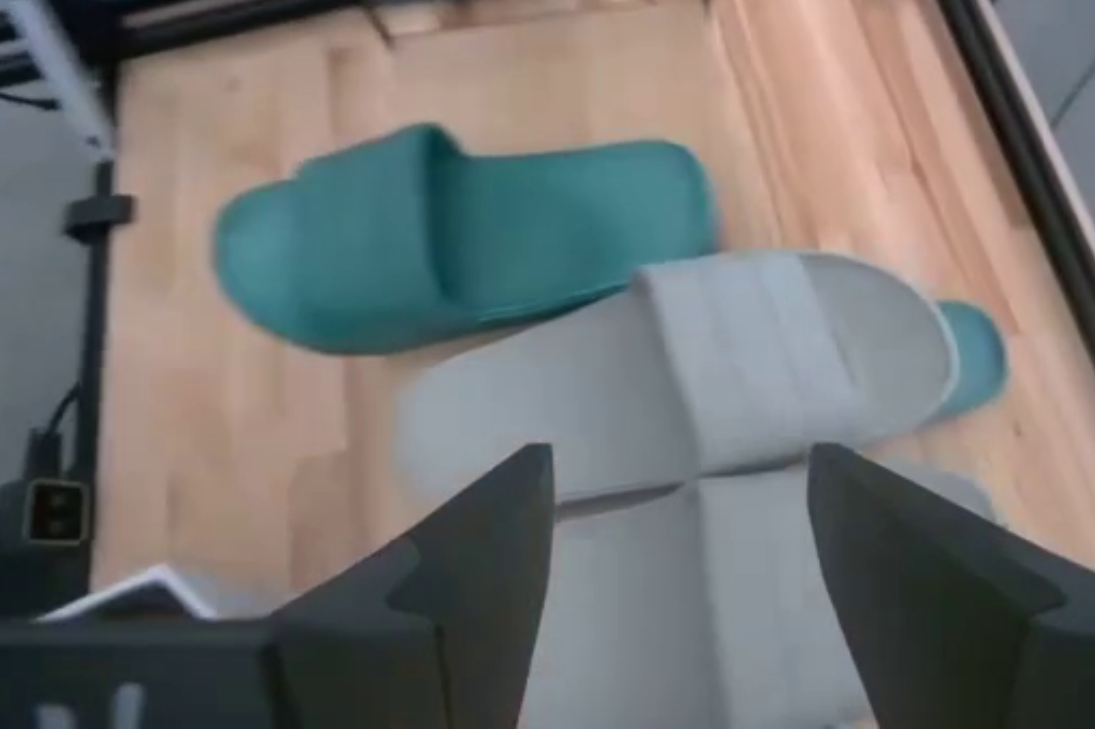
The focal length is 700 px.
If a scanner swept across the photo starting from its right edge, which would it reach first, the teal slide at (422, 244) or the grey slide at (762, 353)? the grey slide
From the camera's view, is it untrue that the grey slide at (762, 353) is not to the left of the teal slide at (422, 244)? no
